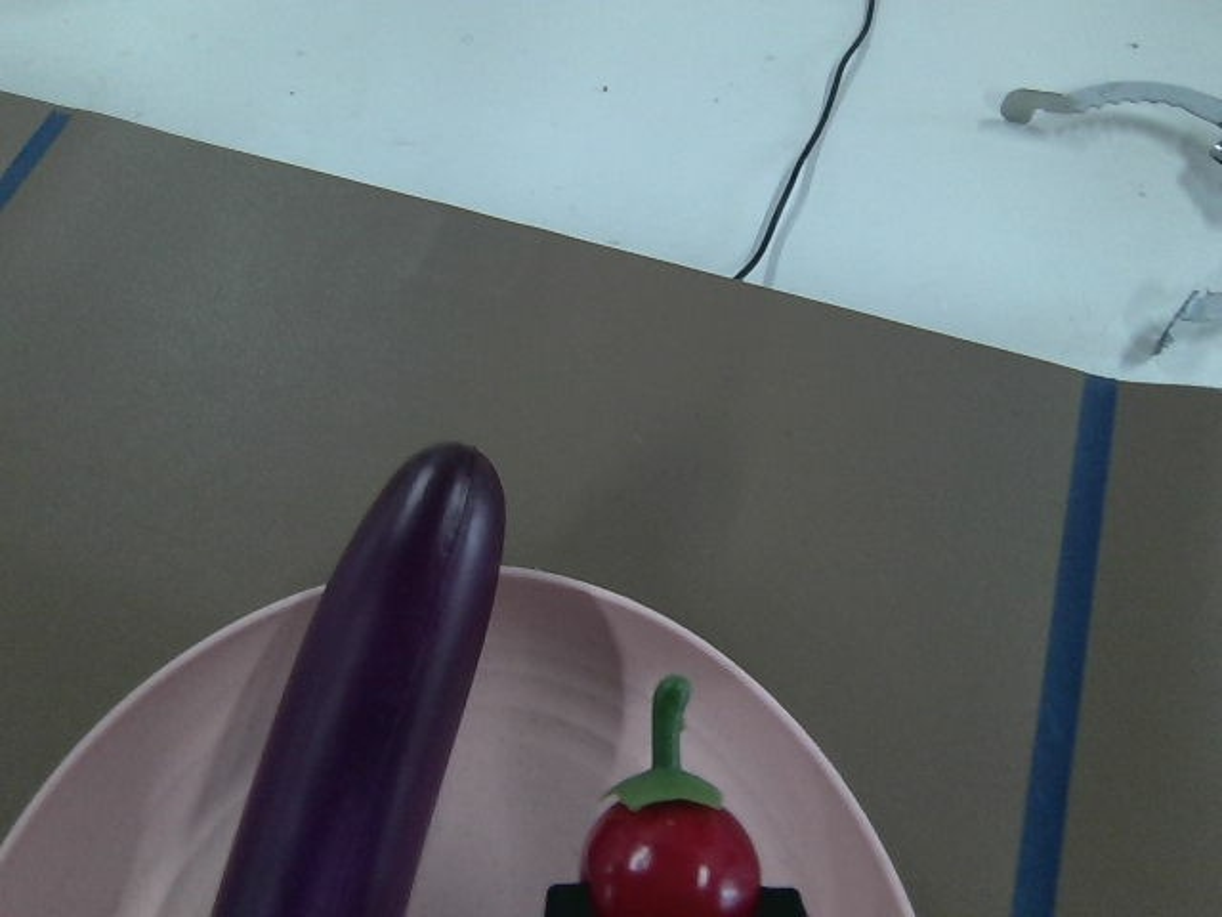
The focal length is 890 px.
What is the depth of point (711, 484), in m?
0.28
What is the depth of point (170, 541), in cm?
27.7
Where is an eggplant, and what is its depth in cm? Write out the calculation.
Pixel: (340, 801)
Endpoints: (293, 667), (460, 716)
Apparent size = √((460 − 293)² + (716 − 667)²) = 174 px
Physical size ≈ 4.0 cm
Distance = focal length × physical size / apparent size = 890 × 4.0 / 174 = 20.5 cm
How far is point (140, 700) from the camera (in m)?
0.22
